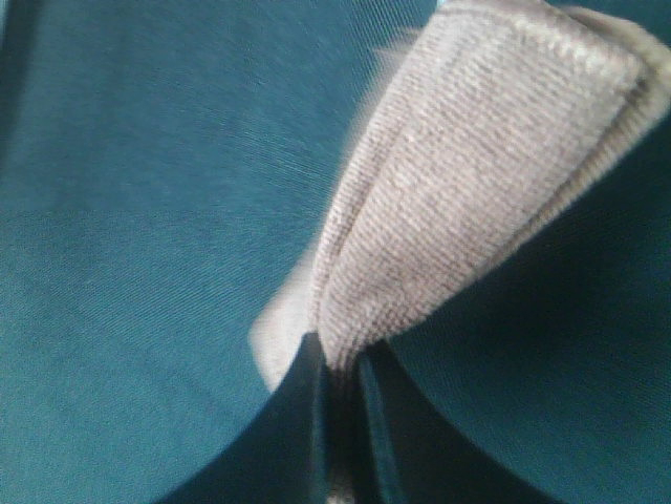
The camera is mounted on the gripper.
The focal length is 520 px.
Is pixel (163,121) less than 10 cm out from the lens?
No.

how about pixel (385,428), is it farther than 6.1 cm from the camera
Yes.

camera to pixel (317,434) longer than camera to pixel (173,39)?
No.

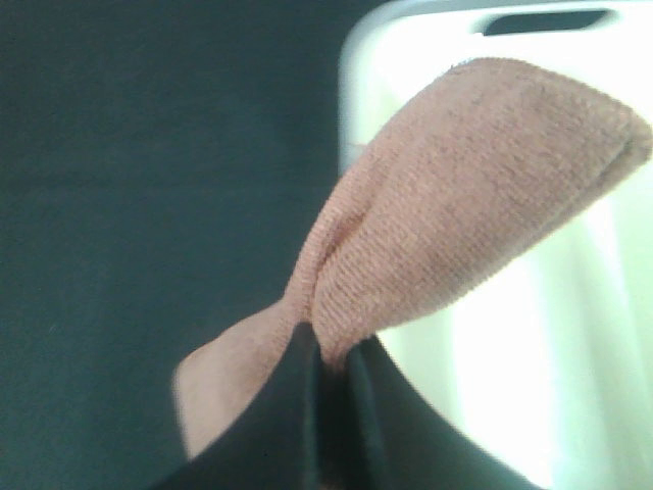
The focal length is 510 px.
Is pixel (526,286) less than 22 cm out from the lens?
No.

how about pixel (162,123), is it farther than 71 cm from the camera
No.

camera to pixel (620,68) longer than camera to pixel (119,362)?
No.

